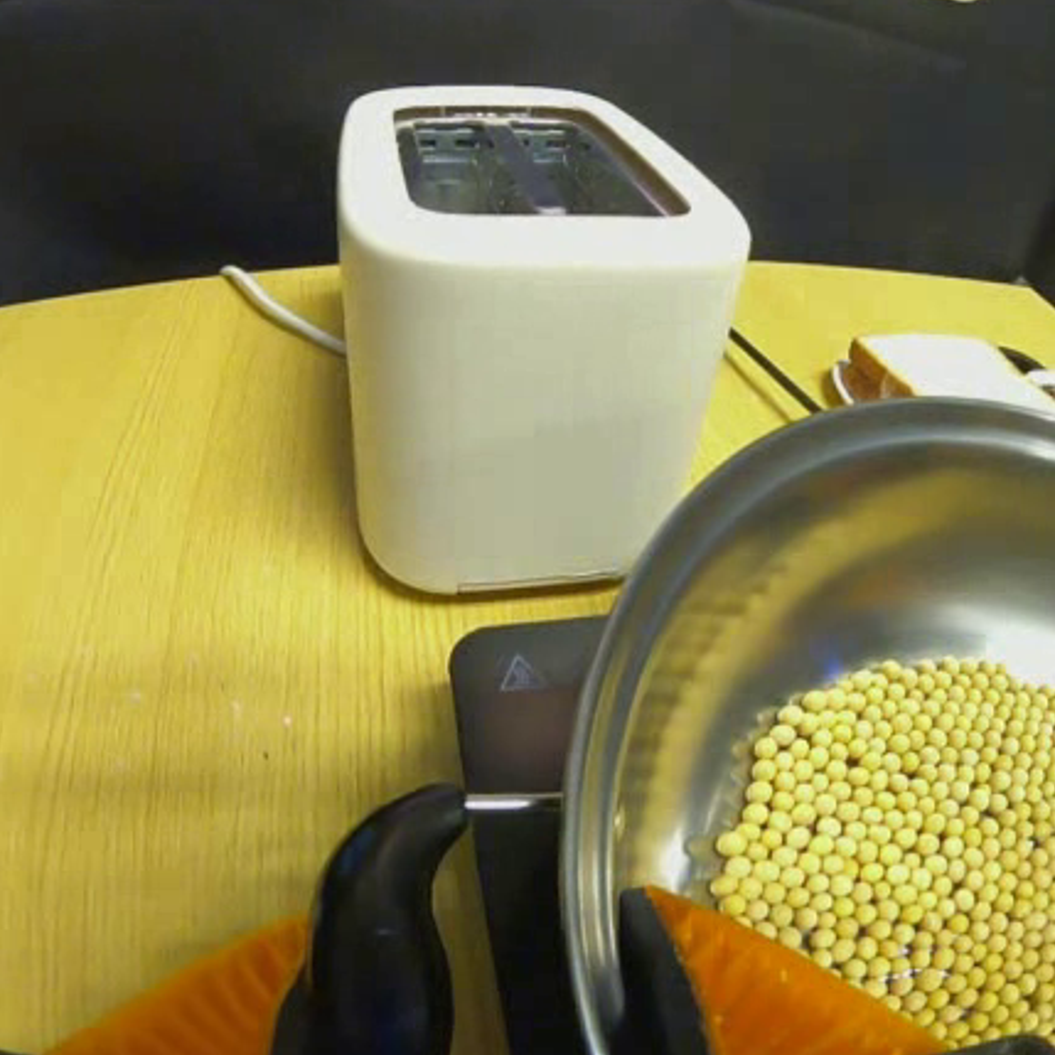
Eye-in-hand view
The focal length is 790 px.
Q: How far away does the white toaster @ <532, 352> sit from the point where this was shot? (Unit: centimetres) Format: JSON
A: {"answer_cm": 21.6}
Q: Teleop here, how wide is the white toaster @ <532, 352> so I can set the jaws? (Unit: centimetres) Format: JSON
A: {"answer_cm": 11.7}
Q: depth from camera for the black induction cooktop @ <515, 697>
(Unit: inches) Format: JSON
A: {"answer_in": 8.5}
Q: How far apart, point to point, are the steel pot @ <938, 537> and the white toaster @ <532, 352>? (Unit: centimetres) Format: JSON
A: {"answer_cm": 13.4}
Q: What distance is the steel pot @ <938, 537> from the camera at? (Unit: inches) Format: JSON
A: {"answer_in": 8.1}
